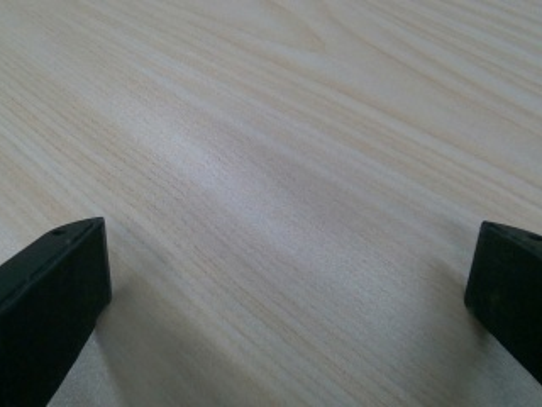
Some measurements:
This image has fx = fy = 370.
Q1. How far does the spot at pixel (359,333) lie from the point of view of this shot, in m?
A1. 0.094 m.

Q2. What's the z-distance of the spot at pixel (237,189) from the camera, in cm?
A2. 11.1 cm.

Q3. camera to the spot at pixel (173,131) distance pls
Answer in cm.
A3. 12.0 cm.

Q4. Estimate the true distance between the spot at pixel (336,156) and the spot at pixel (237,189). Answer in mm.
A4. 33 mm.

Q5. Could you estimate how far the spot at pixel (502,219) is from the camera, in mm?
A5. 111 mm.

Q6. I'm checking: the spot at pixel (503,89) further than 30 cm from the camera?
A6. No.

